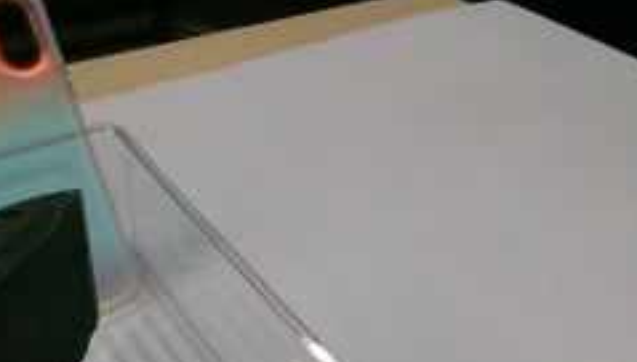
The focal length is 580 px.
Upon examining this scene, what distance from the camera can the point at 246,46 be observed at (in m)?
0.56

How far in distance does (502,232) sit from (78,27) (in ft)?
6.30

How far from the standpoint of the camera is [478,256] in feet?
1.11

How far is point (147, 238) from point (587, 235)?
0.27m

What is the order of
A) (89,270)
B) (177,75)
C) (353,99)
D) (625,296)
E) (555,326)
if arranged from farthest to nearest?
(177,75), (353,99), (625,296), (555,326), (89,270)

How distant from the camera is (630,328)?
30.3cm

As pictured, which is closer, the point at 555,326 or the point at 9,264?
the point at 9,264

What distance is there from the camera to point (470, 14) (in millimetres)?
648

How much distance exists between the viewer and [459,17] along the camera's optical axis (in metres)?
0.64

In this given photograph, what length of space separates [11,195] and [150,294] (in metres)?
0.08

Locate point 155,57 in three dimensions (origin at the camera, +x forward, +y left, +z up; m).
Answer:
(0.531, 0.146, 0.111)

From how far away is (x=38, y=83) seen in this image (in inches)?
9.92

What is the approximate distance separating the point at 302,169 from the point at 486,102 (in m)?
0.19

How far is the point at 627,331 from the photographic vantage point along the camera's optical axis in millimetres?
301

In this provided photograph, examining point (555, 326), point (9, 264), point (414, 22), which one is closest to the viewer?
point (9, 264)

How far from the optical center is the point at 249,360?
264 mm

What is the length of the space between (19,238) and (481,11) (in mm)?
658

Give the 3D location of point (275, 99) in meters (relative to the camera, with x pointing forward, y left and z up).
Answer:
(0.455, 0.033, 0.063)

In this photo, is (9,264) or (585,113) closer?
(9,264)

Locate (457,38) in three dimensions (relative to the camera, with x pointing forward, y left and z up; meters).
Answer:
(0.589, -0.141, 0.144)

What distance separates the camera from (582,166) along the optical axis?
426mm

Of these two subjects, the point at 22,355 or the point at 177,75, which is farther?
the point at 177,75

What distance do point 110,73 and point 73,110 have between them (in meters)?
0.25
